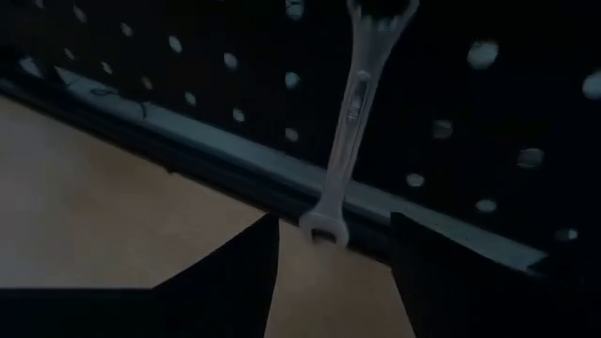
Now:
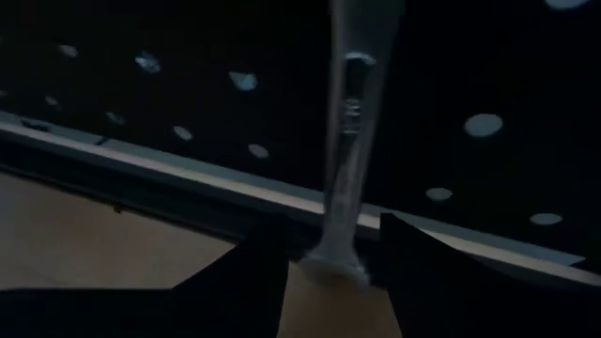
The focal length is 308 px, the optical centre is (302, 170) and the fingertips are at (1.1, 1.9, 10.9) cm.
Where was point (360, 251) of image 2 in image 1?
[344, 216]
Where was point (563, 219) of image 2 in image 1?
[497, 207]
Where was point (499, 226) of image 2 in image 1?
[454, 211]
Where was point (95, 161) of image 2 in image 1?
[159, 131]
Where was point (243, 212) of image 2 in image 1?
[266, 183]
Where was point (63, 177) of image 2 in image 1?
[130, 139]
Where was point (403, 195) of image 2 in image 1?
[385, 178]
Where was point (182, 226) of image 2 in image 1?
[216, 189]
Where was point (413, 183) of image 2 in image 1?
[393, 169]
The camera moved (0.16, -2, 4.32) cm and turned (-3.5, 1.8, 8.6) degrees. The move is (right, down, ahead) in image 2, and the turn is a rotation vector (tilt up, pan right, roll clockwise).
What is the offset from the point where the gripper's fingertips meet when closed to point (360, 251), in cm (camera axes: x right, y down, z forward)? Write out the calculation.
Same point in image 1: (344, 216)
Lens distortion: small
Corrected for the turn = (344, 216) rotated by (3.5, -1.8, -8.6) degrees = (339, 191)
Disparity in y = 191 - 251 = -60 px
Pixels from centre = 191 - 170 = 21 px
Depth = (focal length × move down - pixels from centre × move ahead) / disparity = (308 × (-2) - 21 × 4.32) / (-60) = (-616 - 90.72) / (-60) = -706.72 / (-60) = 11.8 cm
Right of the camera = (x - centre x) × depth / focal length = (360 - 302) × 11.8 / 308 = 2.2 cm
Down from the camera = (y - centre y) × depth / focal length = (251 - 170) × 11.8 / 308 = 3.1 cm
From the fingertips = (right, down, depth) - fingertips = (2.2, 3.1, 11.8) - (1.1, 1.9, 10.9) = (1.1, 1.2, 0.9) cm
Between the fingers? maybe
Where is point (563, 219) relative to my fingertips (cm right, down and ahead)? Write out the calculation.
Same point in image 1: (497, 207)
Lens distortion: small
Corrected for the turn = (497, 207) rotated by (3.5, -1.8, -8.6) degrees = (485, 159)
Disparity in x = 485 - 563 = -78 px
Pixels from centre = 485 - 302 = 183 px
Depth = (focal length × move right - pixels from centre × move ahead) / disparity = (308 × 0.16 - 183 × 4.32) / (-78) = (49.28 - 790.56) / (-78) = -741.28 / (-78) = 9.5 cm
Right of the camera = (x - centre x) × depth / focal length = (563 - 302) × 9.5 / 308 = 8.1 cm
Down from the camera = (y - centre y) × depth / focal length = (219 - 170) × 9.5 / 308 = 1.5 cm
From the fingertips = (right, down, depth) - fingertips = (8.1, 1.5, 9.5) - (1.1, 1.9, 10.9) = (7.0, -0.4, -1.4) cm
Between the fingers? no
